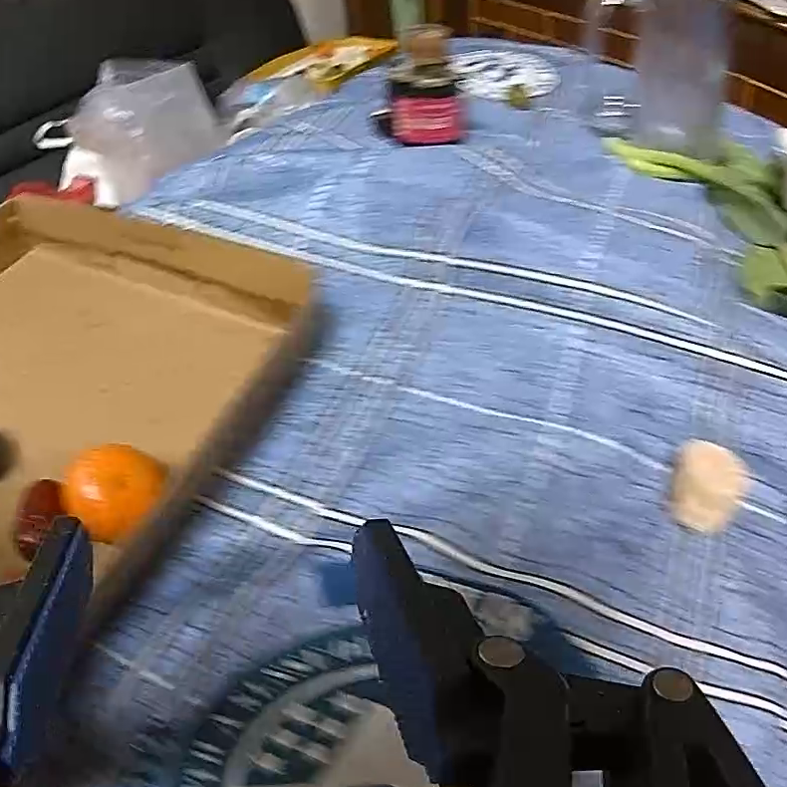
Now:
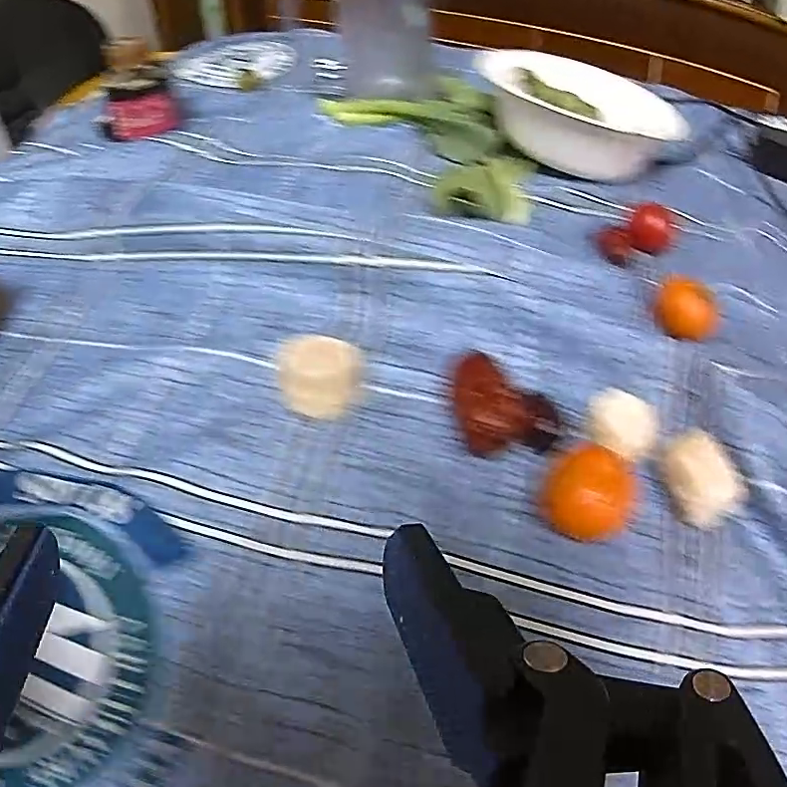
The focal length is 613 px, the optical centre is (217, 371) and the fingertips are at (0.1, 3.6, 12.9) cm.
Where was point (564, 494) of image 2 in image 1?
out of view
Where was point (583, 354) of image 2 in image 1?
out of view
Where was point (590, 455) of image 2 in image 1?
out of view
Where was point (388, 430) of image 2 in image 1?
[750, 550]
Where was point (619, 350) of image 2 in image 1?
out of view
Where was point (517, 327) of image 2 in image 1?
out of view
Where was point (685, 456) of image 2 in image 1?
out of view
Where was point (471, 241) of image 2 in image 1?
out of view
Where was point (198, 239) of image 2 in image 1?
[550, 291]
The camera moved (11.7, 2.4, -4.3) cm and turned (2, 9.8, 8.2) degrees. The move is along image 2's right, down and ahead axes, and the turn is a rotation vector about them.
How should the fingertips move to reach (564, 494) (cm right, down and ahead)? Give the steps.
In image 1: out of view, so can't triangulate
Depth: about 17.8 cm
Right of the camera: about 11.6 cm
Down from the camera: about 4.1 cm
Offset = (right, down, depth) - fingertips = (11.6, 4.1, 17.8) - (0.1, 3.6, 12.9) = (11.5, 0.5, 4.9) cm
Between the fingers? no
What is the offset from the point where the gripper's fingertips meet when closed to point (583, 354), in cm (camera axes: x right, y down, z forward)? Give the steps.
In image 1: out of view, so can't triangulate
Depth: about 22.4 cm
Right of the camera: about 15.4 cm
Down from the camera: about -0.7 cm
Offset = (right, down, depth) - fingertips = (15.4, -0.7, 22.4) - (0.1, 3.6, 12.9) = (15.3, -4.3, 9.5) cm
Between the fingers? no
